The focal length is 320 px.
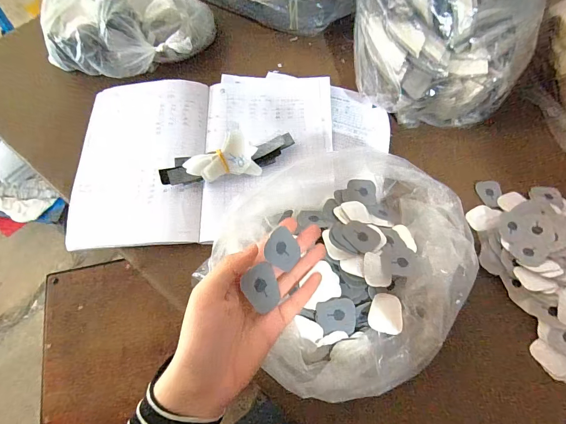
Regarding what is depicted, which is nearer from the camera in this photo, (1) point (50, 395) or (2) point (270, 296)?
(2) point (270, 296)

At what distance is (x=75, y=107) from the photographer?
0.528 metres

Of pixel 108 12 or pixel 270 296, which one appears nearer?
pixel 270 296

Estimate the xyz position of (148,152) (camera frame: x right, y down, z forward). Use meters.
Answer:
(-0.181, -0.080, 0.428)

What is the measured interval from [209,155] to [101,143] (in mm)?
167

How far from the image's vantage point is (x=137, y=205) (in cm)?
40.0

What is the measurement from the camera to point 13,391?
36.81 inches

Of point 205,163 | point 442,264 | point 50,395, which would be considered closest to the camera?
point 442,264

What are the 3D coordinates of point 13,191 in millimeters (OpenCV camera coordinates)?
(-811, -61, 955)

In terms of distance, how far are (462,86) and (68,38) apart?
1.736 feet

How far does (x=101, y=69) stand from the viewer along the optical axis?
47.0cm

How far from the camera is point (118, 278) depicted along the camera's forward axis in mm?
588

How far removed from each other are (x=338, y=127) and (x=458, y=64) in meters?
0.164

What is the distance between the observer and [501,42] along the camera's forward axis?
0.361 meters

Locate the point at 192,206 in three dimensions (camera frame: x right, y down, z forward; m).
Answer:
(-0.114, -0.006, 0.401)

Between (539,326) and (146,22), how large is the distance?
0.655 metres

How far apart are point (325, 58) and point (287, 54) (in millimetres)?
64

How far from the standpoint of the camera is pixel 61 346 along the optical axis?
0.539m

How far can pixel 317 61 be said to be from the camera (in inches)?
20.64

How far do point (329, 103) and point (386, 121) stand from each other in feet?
0.287

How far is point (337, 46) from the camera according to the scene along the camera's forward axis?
53.6 centimetres

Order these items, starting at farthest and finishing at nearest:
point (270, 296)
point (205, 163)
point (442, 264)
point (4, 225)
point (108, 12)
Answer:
1. point (4, 225)
2. point (108, 12)
3. point (205, 163)
4. point (442, 264)
5. point (270, 296)
